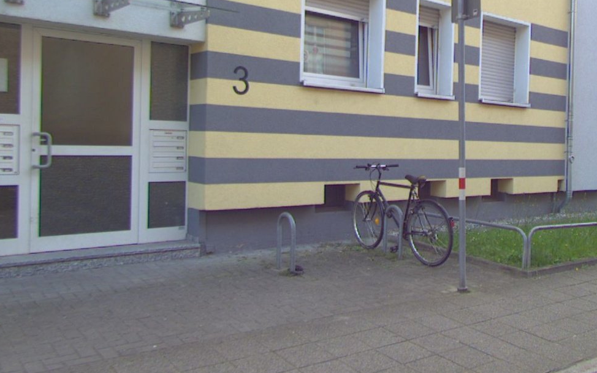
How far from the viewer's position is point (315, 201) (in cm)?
755

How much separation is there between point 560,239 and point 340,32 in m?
3.91

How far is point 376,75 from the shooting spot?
26.5 feet

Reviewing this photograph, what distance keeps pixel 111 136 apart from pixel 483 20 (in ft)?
18.9

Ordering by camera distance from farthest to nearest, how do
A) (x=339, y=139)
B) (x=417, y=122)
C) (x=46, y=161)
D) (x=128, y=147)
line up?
(x=417, y=122), (x=339, y=139), (x=128, y=147), (x=46, y=161)

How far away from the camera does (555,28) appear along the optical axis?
989cm

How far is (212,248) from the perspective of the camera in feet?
23.1

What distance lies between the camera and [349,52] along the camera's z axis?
839 cm

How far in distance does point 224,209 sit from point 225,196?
0.75 feet

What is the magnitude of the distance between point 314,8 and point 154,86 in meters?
2.22

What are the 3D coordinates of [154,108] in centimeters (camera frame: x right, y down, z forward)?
(-153, -82, 688)

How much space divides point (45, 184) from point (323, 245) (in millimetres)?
3030

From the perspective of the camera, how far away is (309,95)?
7393 mm

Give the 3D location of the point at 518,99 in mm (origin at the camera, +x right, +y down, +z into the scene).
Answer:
(3719, -1408, 9836)

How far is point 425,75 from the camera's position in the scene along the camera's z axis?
360 inches

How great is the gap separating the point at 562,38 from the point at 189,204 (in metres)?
7.02

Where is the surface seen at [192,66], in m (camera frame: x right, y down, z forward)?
(-1.17, -1.30, 7.03)

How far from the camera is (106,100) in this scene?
8.90 m

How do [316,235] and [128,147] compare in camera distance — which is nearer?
[128,147]

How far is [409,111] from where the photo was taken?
827 centimetres

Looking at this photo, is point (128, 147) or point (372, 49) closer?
point (128, 147)

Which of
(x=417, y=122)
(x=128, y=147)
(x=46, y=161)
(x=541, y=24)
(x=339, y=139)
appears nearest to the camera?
(x=46, y=161)
